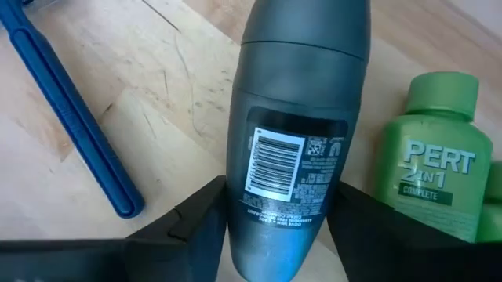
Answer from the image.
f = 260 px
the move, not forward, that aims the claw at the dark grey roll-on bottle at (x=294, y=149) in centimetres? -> That's 0.2 cm right and 2.8 cm up.
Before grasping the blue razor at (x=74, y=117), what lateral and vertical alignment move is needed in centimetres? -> Move the gripper 8.1 cm left and 3.1 cm up.
